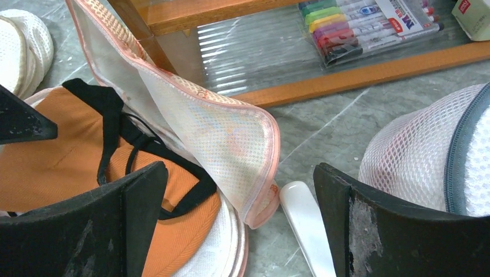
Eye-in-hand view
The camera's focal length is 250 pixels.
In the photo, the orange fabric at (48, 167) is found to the left of the gripper.
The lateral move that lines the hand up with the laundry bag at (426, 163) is 12 cm right.
